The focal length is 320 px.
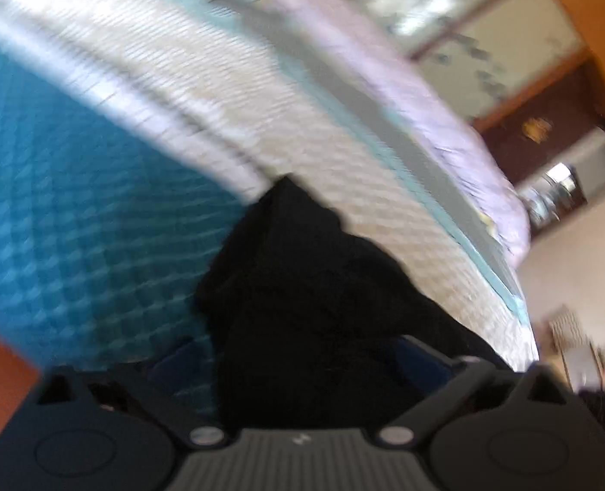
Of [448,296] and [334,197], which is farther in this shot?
[448,296]

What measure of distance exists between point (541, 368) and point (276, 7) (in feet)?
2.962

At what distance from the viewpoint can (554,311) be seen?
1598 millimetres

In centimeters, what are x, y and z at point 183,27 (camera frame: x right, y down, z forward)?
(-15.1, -28.3, 32.3)

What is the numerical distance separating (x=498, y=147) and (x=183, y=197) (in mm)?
2927

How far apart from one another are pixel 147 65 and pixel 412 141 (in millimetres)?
756

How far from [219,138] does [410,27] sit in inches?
85.85

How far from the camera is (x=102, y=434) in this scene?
0.167 feet

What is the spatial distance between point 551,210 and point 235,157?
3555 millimetres

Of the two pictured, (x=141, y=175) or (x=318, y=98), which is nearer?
(x=141, y=175)

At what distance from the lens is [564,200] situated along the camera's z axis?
251.9cm

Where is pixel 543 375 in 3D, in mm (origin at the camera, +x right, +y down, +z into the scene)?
(72, 37, 70)

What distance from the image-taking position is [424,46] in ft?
5.878

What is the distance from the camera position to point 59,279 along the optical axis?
0.381 ft

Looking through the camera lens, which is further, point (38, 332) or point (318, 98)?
point (318, 98)

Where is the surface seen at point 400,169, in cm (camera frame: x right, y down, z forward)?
(19.0, -15.1, 59.7)

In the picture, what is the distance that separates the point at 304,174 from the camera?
0.324 metres

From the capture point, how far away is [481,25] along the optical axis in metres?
1.560

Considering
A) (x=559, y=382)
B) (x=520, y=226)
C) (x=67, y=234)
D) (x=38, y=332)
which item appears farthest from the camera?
(x=520, y=226)

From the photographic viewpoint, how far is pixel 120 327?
0.127 meters

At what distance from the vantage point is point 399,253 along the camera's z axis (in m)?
0.385

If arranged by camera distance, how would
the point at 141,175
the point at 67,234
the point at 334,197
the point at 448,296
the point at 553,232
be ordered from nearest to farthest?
the point at 67,234 < the point at 141,175 < the point at 334,197 < the point at 448,296 < the point at 553,232

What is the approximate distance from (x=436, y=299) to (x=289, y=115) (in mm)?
302
